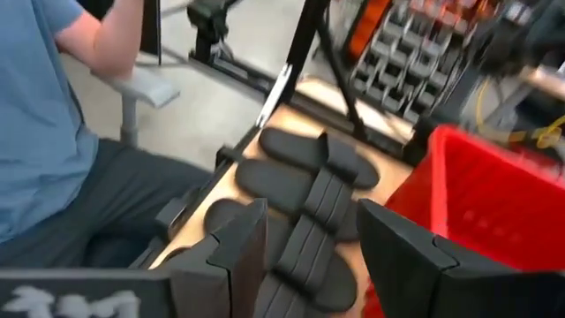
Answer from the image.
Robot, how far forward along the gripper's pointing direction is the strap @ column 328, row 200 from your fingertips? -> ~0.349 m.
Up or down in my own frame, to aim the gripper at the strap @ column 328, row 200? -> Down.
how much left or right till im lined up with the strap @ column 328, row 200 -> Right by 0.067 m.
